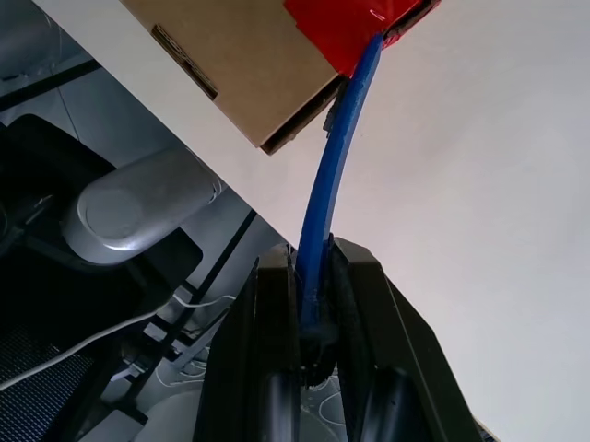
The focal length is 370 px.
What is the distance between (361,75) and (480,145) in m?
0.139

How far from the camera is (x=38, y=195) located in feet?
1.286

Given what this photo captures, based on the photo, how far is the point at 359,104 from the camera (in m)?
0.093

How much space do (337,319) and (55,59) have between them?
1.714ft

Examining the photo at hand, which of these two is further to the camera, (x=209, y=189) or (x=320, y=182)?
(x=209, y=189)

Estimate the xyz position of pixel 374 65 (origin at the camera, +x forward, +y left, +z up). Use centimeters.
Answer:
(10.3, -2.4, 4.4)

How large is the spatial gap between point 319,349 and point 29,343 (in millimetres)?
506

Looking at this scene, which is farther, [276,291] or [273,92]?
[273,92]

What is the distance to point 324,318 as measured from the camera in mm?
74

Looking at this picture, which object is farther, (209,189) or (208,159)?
(209,189)

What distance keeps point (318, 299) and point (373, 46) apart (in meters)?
0.075

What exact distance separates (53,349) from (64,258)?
0.432 ft

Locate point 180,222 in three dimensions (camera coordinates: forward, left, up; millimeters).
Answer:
(472, 142, -1)

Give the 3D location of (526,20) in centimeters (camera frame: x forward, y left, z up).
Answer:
(17.5, -11.5, 9.8)

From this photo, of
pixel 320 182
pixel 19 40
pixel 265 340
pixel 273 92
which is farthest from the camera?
pixel 19 40

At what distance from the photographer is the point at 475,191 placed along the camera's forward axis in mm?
216

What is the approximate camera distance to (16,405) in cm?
42.1

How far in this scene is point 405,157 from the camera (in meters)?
0.213

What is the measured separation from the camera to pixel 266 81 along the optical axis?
0.399ft

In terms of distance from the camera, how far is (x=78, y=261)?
418 mm

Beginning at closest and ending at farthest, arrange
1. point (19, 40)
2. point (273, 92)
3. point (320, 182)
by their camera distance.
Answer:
1. point (320, 182)
2. point (273, 92)
3. point (19, 40)

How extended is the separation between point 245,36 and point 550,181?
0.191m

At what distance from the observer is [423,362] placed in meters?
0.061
